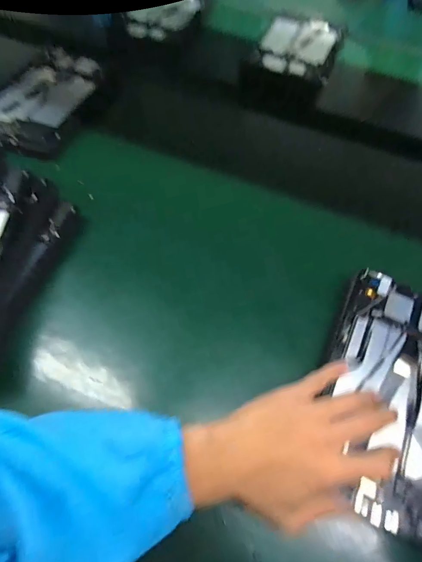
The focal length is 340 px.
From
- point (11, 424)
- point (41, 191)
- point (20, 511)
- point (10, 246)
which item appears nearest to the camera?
point (20, 511)

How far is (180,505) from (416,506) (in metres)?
0.20

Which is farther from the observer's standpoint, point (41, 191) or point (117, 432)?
point (41, 191)

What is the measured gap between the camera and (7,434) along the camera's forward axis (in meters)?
0.25

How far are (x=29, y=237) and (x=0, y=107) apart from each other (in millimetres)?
298

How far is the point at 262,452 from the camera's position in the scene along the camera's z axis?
0.910 feet

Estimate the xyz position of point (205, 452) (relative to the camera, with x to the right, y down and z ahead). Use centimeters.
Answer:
(-0.4, 14.0, 27.9)

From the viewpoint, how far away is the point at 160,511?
24.6cm

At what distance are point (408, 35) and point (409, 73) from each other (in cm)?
9.1

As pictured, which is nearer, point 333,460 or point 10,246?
point 333,460

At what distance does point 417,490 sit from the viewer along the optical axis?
300 mm

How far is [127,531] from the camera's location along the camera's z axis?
23.6 cm

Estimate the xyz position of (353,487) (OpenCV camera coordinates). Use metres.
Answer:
(0.126, 0.182, 0.302)

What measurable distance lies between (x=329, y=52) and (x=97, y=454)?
763mm

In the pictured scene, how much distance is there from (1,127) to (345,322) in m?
0.57

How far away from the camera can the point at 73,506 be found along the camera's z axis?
23.4 centimetres

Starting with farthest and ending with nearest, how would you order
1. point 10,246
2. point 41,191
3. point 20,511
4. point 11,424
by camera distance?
1. point 41,191
2. point 10,246
3. point 11,424
4. point 20,511

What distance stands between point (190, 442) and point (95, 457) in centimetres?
7.4

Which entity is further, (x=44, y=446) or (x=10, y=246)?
(x=10, y=246)

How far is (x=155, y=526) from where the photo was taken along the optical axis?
0.24 metres

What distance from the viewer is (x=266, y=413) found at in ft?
0.95

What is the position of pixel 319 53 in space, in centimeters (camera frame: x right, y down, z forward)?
(20.7, -43.5, 65.4)

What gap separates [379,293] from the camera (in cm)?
39.5
